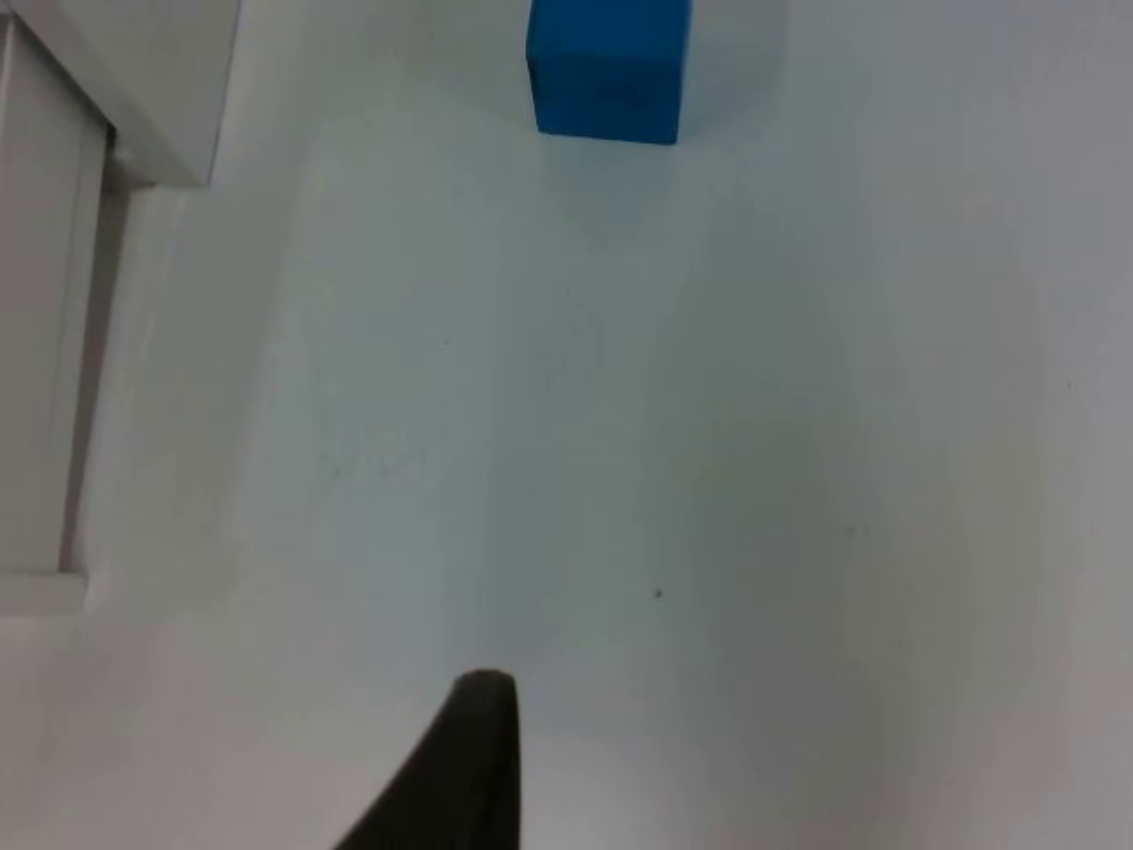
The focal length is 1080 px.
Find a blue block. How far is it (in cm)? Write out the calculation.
Pixel: (604, 57)
Endpoints: (530, 71), (682, 71)
Span in pixels = 682 - 530 = 152 px
Physical span ≈ 4.8 cm
Depth = focal length * physical span / span in pixels = 1080 * 4.8 / 152 = 34.1 cm
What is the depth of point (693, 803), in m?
0.324
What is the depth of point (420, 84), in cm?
38.9
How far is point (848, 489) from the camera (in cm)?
34.4
